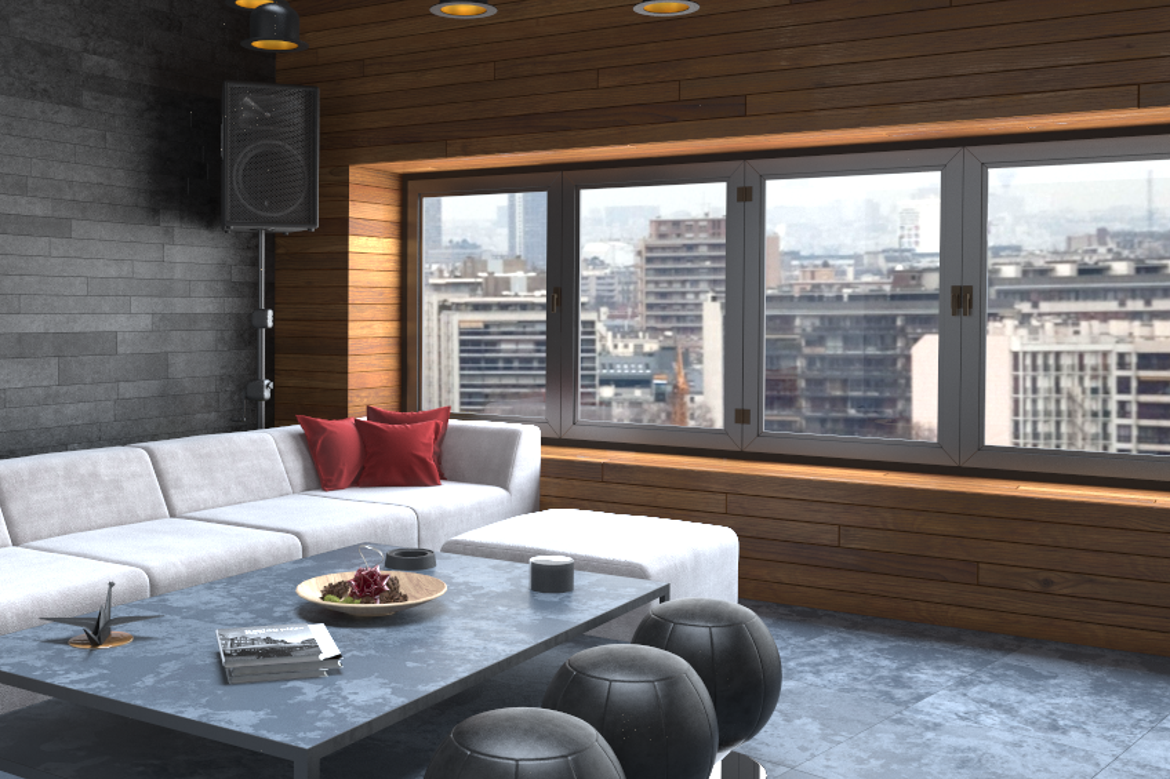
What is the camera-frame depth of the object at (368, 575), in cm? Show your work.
Edge pixels: (366, 545), (366, 603)
Real size parallel to the image plane ≈ 15.2 cm
Size in pixels = 603 - 545 = 58 px
Focal length ≈ 1220 px
Depth = focal length * real size / size in pixels = 1220 * 15.2 / 58 = 319.7 cm
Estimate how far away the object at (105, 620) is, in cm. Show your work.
Edge pixels: (41, 620), (161, 615)
Real size parallel to the image plane ≈ 28.4 cm
Size in pixels = sqrt((161 - 41)^2 + (620 - 615)^2) = 120 px
Depth = focal length * real size / size in pixels = 1220 * 28.4 / 120 = 288.7 cm
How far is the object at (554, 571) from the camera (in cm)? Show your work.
Edge pixels: (530, 573), (573, 573)
Real size parallel to the image plane ≈ 12.4 cm
Size in pixels = 573 - 530 = 43 px
Depth = focal length * real size / size in pixels = 1220 * 12.4 / 43 = 351.8 cm
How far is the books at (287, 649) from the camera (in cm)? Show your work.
Edge pixels: (222, 658), (339, 648)
Real size parallel to the image plane ≈ 26.6 cm
Size in pixels = sqrt((339 - 222)^2 + (658 - 648)^2) = 117 px
Depth = focal length * real size / size in pixels = 1220 * 26.6 / 117 = 277.4 cm
